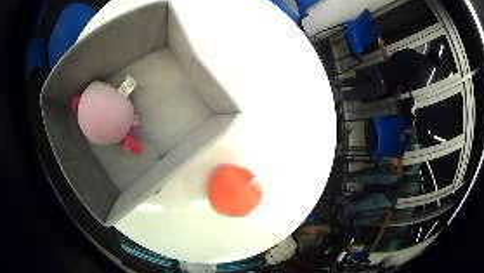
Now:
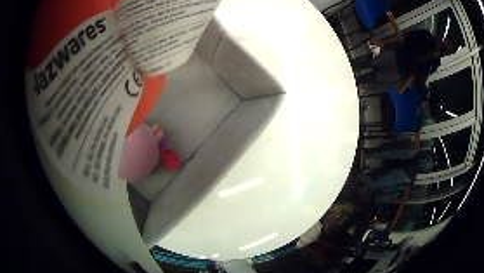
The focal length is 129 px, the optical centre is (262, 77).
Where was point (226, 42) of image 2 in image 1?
[198, 63]
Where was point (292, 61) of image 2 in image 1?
[268, 82]
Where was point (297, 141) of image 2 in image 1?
[264, 159]
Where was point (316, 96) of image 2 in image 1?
[289, 117]
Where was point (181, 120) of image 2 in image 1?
[156, 123]
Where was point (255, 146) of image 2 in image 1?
[222, 158]
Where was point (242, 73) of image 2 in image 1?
[210, 90]
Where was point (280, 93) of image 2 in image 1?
[237, 112]
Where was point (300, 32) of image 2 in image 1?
[282, 55]
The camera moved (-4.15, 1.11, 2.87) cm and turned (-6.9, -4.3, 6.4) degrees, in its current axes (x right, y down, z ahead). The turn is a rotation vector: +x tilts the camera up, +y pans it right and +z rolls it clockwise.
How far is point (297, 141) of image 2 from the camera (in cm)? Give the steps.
Same point in image 1: (264, 159)
Lens distortion: too large to triangulate
Depth by eye: about 34.1 cm
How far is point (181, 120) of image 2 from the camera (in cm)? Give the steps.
Same point in image 1: (156, 123)
Lens distortion: too large to triangulate
Depth by eye: about 22.0 cm
